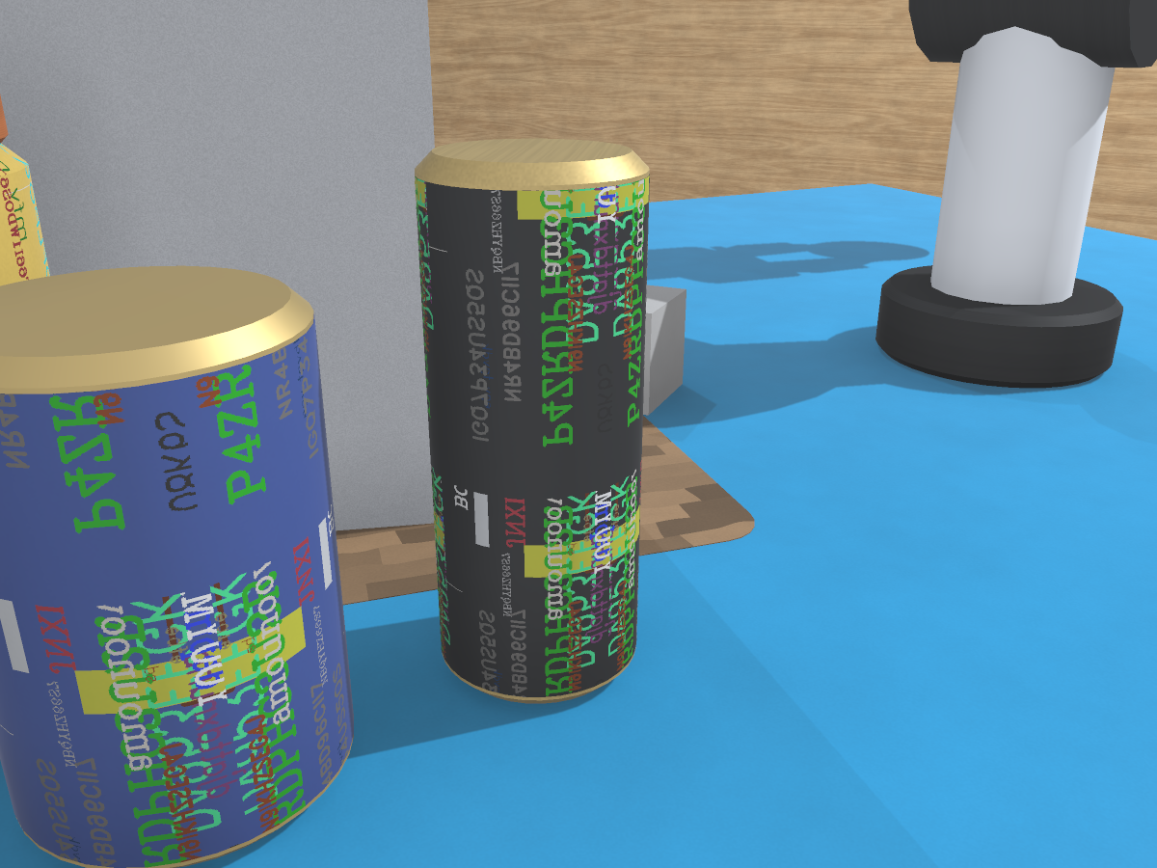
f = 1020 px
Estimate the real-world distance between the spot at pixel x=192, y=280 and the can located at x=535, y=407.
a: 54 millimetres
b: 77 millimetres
b
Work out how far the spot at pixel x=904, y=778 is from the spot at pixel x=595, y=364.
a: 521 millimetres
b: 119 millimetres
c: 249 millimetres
b
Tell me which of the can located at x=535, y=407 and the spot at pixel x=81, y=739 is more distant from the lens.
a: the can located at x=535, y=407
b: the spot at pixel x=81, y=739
a
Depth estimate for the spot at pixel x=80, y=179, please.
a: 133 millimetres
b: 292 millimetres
b
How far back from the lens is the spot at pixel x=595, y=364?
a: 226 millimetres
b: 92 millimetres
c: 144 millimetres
a
